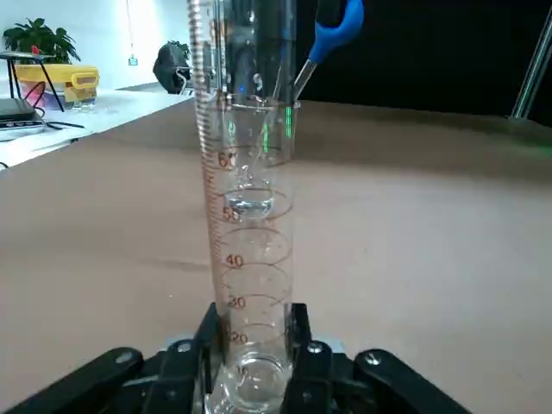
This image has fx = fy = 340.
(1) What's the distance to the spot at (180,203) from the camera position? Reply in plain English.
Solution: Measured from the camera, the spot at (180,203) is 39.3 centimeters away.
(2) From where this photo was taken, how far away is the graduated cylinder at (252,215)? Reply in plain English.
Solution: The estimated depth of the graduated cylinder at (252,215) from the camera is 11.1 centimeters.
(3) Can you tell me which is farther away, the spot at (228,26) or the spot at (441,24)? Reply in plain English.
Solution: Of the spot at (228,26) and the spot at (441,24), the one sitting further away is the spot at (441,24).
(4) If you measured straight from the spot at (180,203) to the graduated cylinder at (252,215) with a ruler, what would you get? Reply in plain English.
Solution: The estimated distance from the graduated cylinder at (252,215) to the spot at (180,203) is 30.1 centimeters.
